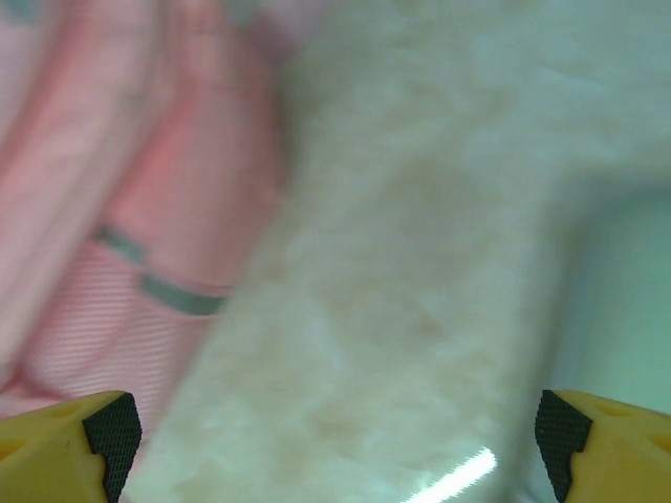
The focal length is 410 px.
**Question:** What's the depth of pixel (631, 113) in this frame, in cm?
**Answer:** 18.0 cm

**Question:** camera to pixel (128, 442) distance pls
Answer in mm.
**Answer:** 91 mm

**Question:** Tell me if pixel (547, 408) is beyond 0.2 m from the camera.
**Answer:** no

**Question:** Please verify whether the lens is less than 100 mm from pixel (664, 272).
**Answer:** no

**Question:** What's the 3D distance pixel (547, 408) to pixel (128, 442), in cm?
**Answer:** 9.3 cm

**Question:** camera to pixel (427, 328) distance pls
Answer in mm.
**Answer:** 196 mm

